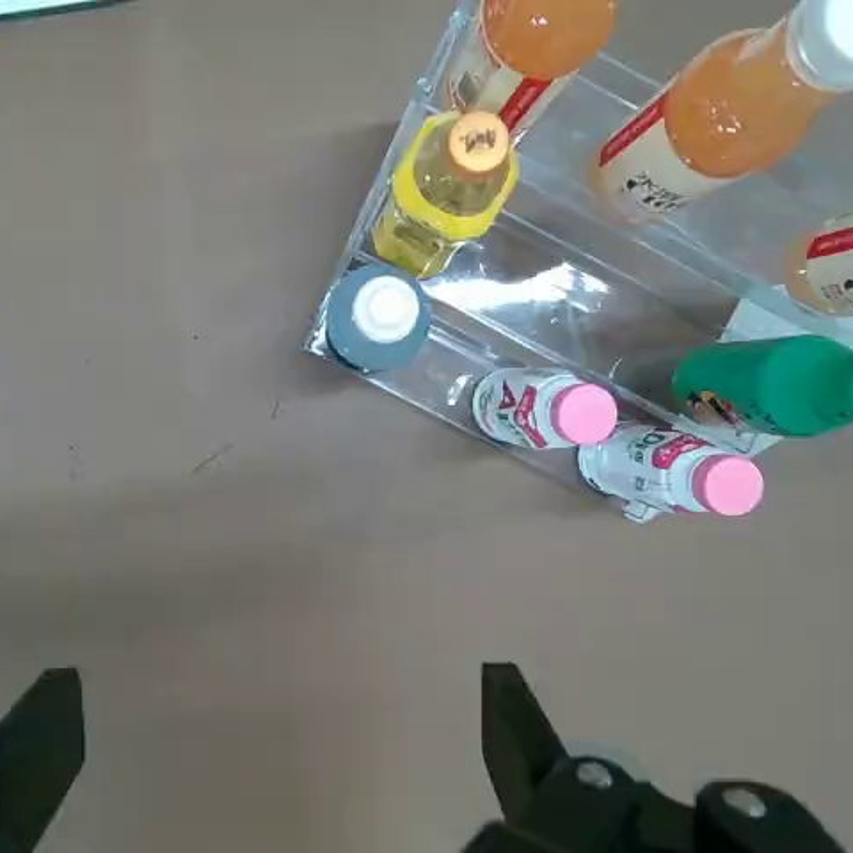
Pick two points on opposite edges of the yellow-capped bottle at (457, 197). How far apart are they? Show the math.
Physical size: about 5.8 cm
Edge pixels: (401, 164), (494, 220)
Apparent size = sqrt((494 - 401)^2 + (220 - 164)^2) = 109 px
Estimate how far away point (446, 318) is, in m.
0.608
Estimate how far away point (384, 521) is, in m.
0.643
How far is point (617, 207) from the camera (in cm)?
41.6
